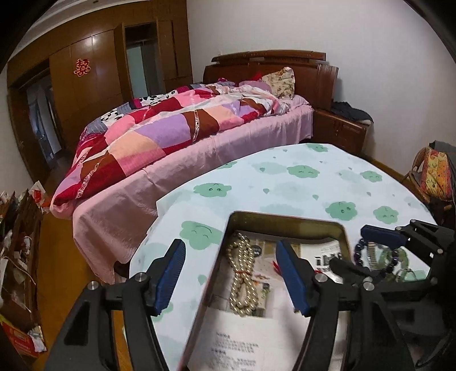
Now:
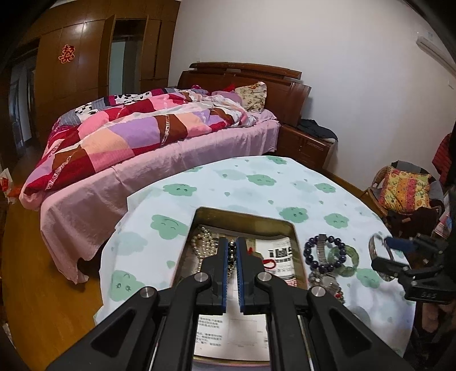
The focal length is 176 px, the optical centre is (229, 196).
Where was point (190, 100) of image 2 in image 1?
[217, 93]
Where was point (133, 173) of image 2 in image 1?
[166, 173]
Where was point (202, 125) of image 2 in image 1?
[234, 117]
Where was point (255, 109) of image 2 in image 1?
[285, 95]
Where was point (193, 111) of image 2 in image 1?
[222, 104]
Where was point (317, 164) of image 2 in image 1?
[356, 148]
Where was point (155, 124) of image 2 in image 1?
[184, 121]
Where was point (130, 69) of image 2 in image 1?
[152, 71]
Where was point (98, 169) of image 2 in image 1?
[129, 173]
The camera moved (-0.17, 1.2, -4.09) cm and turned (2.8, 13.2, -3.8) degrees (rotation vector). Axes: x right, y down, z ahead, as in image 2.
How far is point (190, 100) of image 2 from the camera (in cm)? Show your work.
Same point in image 1: (217, 93)
Lens distortion: too large to triangulate
Depth ≈ 132.0 cm
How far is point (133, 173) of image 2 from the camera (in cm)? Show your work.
Same point in image 1: (166, 173)
Lens distortion: too large to triangulate
Depth ≈ 67.8 cm
